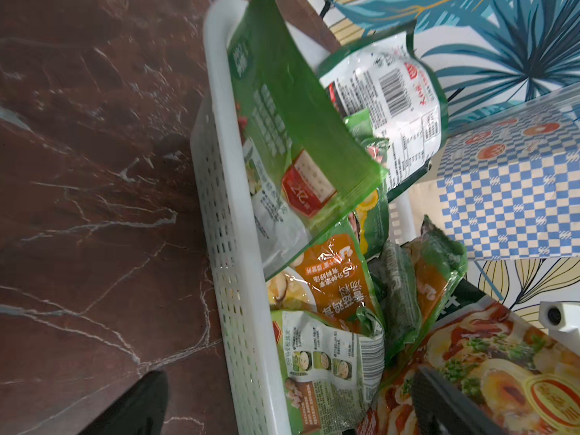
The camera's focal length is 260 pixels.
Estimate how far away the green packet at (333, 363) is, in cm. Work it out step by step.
True size ≈ 10.3 cm
Edge pixels: (326, 316), (343, 430)
Size in the image = √((343 − 326)² + (430 − 316)²) = 115 px
Depth = focal length × true size ÷ size in the image = 260 × 10.3 ÷ 115 = 23.3 cm
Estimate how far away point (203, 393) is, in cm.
21.1
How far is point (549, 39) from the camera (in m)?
0.526
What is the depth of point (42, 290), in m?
0.150
